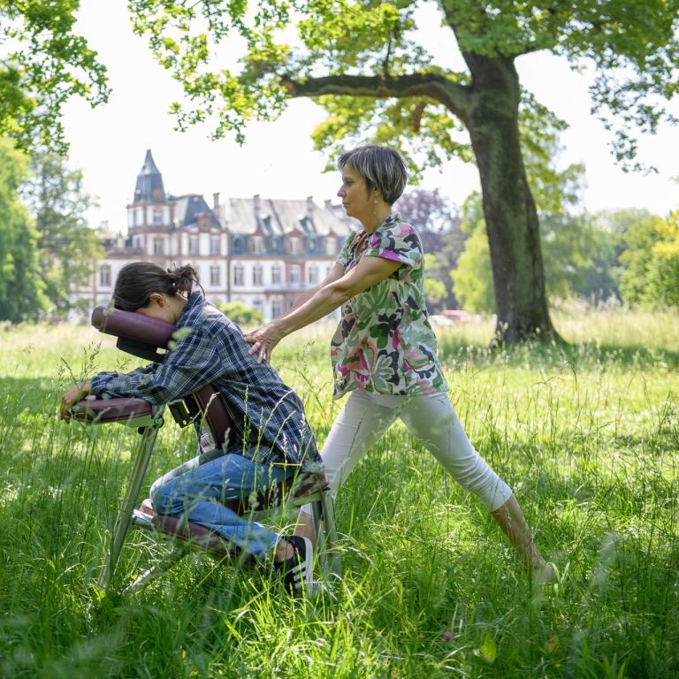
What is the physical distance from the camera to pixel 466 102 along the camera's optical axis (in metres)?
17.4

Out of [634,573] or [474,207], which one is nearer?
[634,573]

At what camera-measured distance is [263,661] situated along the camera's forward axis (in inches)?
112

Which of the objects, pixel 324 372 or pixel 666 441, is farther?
pixel 324 372

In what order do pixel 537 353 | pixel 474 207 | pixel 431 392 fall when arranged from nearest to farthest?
pixel 431 392 < pixel 537 353 < pixel 474 207

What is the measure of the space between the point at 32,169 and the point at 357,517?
188ft

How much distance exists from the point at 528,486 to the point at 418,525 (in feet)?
3.11

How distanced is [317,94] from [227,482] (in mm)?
15212

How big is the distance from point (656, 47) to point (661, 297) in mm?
23473

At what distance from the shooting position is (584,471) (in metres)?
4.89

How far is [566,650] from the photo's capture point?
2973mm

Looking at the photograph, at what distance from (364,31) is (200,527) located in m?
14.0

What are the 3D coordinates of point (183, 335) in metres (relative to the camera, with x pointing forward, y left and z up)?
(3.07, 0.49, 0.01)

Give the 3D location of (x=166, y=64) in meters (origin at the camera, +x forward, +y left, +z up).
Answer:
(16.12, 2.86, 4.55)

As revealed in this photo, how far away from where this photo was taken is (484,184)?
17406 millimetres

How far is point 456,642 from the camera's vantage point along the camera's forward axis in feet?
9.97

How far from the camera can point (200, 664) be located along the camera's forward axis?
2695 mm

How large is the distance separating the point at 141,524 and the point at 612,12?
1526 cm

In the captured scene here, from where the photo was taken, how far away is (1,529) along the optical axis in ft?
13.3

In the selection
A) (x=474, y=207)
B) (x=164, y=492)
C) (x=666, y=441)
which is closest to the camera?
(x=164, y=492)

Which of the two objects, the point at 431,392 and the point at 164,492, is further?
the point at 431,392

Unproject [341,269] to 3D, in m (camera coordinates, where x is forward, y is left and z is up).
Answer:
(4.27, -0.01, 0.31)

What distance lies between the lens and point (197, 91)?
53.2 feet
